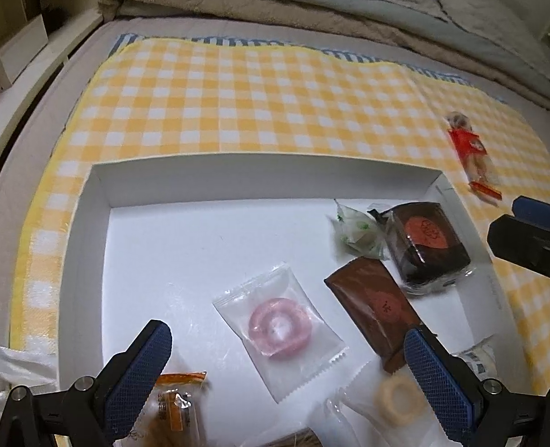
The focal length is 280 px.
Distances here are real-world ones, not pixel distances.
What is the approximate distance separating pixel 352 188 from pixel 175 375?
0.187 meters

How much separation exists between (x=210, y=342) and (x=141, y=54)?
13.63 inches

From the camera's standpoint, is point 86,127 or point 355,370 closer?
point 355,370

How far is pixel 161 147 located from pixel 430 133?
1.103 ft

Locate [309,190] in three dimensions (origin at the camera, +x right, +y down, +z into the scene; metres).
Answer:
(0.027, -0.025, 0.217)

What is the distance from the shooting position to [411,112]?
35.0cm

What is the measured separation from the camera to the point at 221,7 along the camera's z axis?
0.432m

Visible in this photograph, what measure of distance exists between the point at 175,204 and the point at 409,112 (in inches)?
13.33

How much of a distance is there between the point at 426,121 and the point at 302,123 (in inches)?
7.94

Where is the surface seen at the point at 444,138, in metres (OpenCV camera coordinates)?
(0.237, -0.124, 0.332)

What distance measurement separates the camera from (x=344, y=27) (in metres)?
0.506

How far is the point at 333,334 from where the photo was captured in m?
0.173

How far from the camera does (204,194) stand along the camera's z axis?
0.199 metres

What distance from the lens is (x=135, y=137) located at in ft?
0.749

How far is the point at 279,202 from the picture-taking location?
0.217 metres

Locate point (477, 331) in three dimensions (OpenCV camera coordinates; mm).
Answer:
(182, 95, 191)

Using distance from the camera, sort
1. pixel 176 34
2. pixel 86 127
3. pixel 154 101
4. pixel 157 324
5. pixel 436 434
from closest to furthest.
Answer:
1. pixel 157 324
2. pixel 436 434
3. pixel 86 127
4. pixel 154 101
5. pixel 176 34

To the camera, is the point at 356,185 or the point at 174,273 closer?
the point at 174,273

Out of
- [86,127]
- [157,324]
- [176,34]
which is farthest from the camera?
[176,34]

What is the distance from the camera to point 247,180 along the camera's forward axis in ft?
0.639

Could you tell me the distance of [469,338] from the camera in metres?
0.188

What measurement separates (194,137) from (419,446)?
12.48 inches

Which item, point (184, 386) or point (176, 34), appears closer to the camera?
point (184, 386)
